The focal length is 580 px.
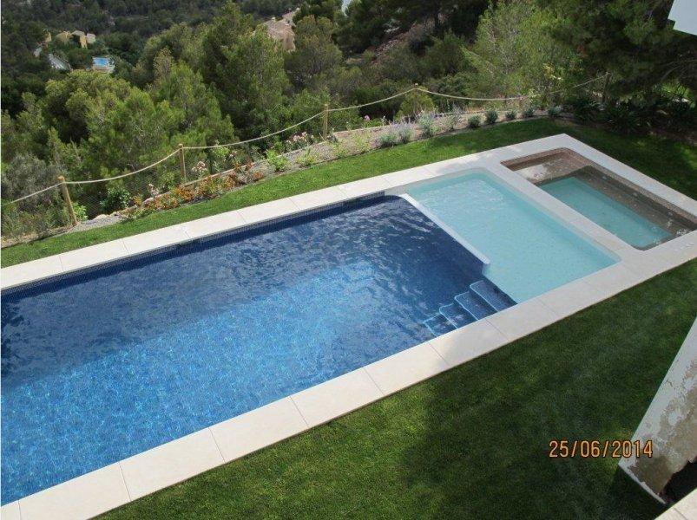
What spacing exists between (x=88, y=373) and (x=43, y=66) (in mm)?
40741

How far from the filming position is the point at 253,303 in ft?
28.0

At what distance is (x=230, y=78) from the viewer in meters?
17.5

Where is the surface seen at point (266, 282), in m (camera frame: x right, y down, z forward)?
(-1.28, 0.34, 8.97)

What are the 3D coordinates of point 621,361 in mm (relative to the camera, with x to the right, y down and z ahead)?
(3511, 1310, 7438)

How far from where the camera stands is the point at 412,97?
18469mm

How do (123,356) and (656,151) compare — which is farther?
(656,151)

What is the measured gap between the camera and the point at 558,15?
1352cm

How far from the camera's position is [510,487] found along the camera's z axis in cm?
595

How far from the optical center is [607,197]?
1153 cm

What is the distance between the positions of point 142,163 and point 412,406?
27.4ft

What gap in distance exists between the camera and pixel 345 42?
134 feet

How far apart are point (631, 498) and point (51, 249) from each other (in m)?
8.71

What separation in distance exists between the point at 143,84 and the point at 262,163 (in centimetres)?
1855

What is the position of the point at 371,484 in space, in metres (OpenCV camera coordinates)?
(0.24, 2.30, 5.91)

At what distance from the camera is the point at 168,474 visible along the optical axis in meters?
5.91

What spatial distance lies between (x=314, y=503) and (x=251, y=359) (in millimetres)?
2431

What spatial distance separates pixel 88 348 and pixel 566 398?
20.1 ft

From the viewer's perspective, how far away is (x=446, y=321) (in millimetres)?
8414

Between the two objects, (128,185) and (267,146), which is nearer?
(128,185)

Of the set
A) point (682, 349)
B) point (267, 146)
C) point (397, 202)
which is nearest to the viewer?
point (682, 349)

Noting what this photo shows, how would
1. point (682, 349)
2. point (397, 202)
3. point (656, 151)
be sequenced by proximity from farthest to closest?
point (656, 151) → point (397, 202) → point (682, 349)

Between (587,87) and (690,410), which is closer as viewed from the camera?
(690,410)
